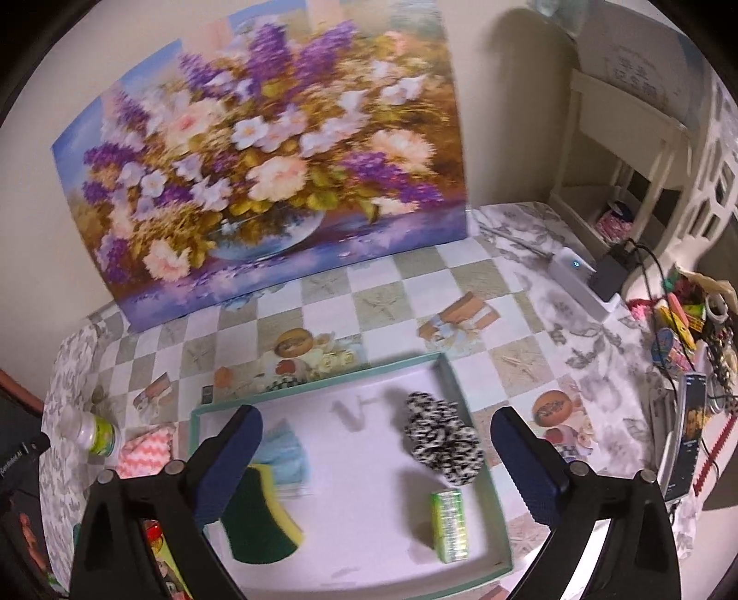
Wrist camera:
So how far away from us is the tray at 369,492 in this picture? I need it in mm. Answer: 234 mm
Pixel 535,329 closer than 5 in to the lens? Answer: No
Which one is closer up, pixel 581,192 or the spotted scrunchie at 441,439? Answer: The spotted scrunchie at 441,439
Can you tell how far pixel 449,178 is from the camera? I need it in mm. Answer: 331 mm
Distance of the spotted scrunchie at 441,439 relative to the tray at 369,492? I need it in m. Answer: 0.086 m
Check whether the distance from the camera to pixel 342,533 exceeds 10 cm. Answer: Yes
